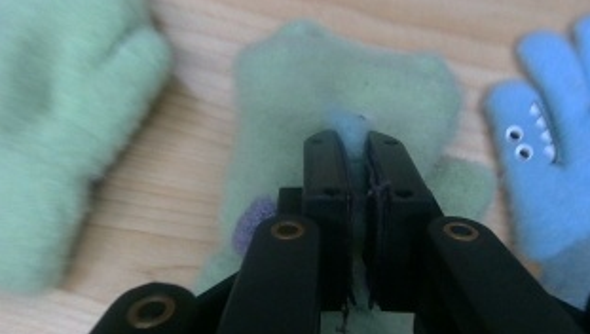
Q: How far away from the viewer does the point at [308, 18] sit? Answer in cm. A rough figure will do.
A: 16 cm
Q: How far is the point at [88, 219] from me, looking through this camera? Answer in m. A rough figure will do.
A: 0.14 m
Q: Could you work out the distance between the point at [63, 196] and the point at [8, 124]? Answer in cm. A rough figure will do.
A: 3 cm
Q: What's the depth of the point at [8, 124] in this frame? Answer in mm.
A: 126 mm
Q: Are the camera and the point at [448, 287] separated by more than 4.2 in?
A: No
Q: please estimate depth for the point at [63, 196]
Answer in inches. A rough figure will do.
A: 5 in
